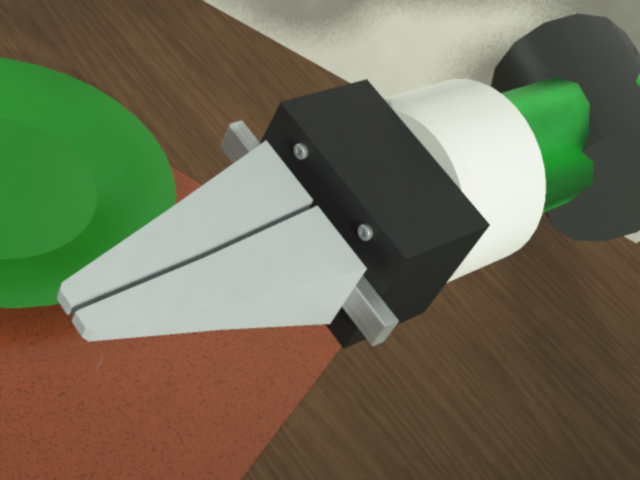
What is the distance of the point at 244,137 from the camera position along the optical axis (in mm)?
386

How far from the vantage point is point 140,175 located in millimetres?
665

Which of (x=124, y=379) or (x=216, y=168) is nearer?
(x=124, y=379)

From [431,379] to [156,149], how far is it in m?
0.201

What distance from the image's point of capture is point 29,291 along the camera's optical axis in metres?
0.583

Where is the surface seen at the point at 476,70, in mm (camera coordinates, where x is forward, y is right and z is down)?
(759, 99, -107)

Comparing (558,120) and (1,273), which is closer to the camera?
(558,120)

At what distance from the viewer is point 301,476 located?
1.866 ft

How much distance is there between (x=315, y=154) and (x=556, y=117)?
0.105 m

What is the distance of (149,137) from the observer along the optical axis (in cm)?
68.6

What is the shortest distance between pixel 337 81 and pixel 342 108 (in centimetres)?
42.5

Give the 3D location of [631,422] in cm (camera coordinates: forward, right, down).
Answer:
(65.7, 17.0, 10.0)

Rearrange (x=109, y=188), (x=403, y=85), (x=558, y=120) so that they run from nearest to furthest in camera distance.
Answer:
(x=558, y=120) < (x=109, y=188) < (x=403, y=85)

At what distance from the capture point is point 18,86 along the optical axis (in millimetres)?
689

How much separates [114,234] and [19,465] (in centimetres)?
14.5

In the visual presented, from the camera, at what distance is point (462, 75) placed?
0.766 meters

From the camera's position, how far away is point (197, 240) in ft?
1.143

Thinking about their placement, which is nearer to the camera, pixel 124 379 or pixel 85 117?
pixel 124 379

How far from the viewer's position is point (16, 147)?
0.664 meters

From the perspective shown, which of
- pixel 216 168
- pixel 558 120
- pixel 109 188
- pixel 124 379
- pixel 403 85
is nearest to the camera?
pixel 558 120

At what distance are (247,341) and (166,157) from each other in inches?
4.94

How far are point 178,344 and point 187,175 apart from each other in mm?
129

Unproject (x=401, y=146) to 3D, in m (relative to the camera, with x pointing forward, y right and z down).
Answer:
(0.384, 0.026, -0.030)
